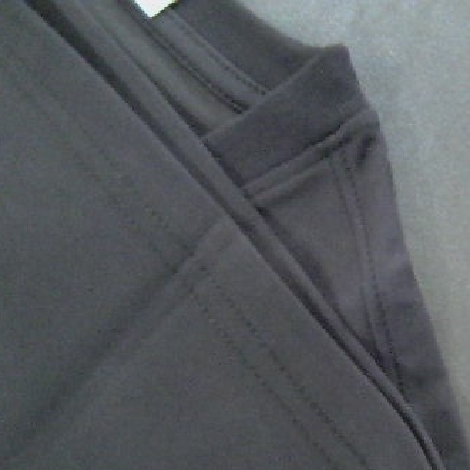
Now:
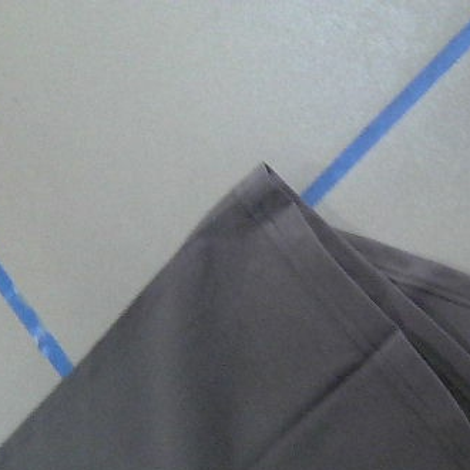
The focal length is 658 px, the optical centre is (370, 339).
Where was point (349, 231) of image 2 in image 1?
out of view
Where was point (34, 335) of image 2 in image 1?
out of view
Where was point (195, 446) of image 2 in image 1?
out of view
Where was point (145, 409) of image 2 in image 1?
out of view
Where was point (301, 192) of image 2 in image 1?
out of view
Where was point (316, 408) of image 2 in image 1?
out of view
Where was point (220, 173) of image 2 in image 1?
out of view
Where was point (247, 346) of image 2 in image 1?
out of view
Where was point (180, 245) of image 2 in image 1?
out of view
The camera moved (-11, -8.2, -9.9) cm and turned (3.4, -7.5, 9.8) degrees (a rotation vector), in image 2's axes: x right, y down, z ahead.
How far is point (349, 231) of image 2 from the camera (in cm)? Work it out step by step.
In image 1: out of view, so can't triangulate
Depth by eye ~ 32.1 cm
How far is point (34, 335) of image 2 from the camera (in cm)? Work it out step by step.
In image 1: out of view, so can't triangulate
Depth by eye ~ 36.6 cm
